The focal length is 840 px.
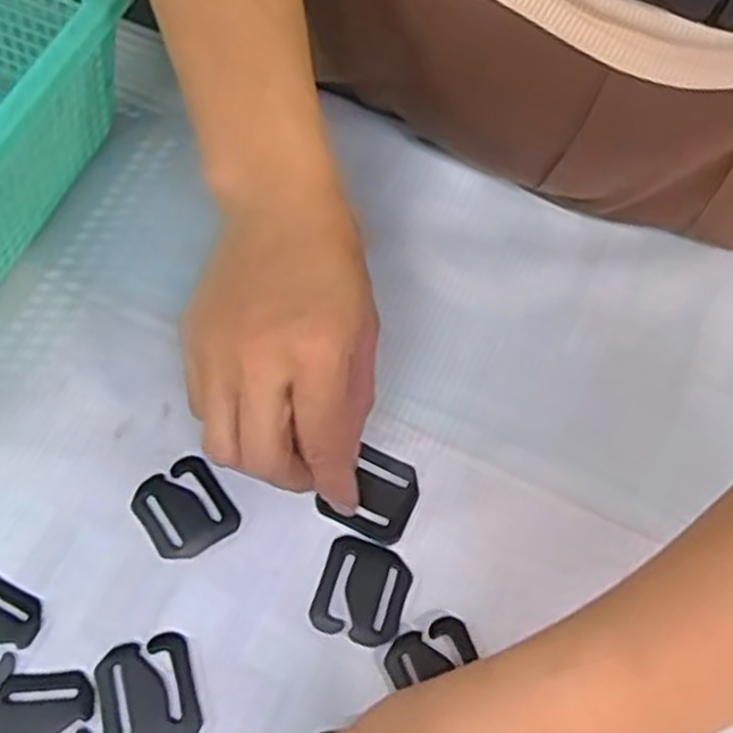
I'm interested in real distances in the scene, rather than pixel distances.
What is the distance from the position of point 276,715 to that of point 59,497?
0.125 meters

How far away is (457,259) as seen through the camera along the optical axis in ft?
1.339

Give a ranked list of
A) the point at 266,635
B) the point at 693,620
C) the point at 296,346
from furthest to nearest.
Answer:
the point at 266,635 → the point at 296,346 → the point at 693,620

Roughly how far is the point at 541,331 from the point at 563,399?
35 mm

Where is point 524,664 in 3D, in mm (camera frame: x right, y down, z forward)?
(44, 83, 235)

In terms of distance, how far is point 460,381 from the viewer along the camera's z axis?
1.249 ft

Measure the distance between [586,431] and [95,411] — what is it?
0.713ft

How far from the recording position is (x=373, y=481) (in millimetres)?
356

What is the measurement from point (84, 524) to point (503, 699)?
19.1 cm

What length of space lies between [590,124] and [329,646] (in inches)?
8.90

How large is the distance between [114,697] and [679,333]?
0.974 feet

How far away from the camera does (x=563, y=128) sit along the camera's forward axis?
332 millimetres

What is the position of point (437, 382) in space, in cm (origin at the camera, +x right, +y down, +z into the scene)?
(3.2, 0.7, 38.0)

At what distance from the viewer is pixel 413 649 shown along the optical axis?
0.328 m

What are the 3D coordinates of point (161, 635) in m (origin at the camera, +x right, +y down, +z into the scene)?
(-0.079, 0.104, 0.323)

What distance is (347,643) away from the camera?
0.329m

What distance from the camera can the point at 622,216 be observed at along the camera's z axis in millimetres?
401

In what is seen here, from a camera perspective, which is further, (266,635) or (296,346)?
(266,635)

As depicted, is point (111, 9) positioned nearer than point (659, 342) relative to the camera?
Yes

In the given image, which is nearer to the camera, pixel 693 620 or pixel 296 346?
pixel 693 620

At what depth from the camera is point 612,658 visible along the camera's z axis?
0.221 meters

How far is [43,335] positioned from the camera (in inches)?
14.87

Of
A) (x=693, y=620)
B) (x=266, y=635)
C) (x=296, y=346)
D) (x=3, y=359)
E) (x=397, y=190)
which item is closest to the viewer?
(x=693, y=620)
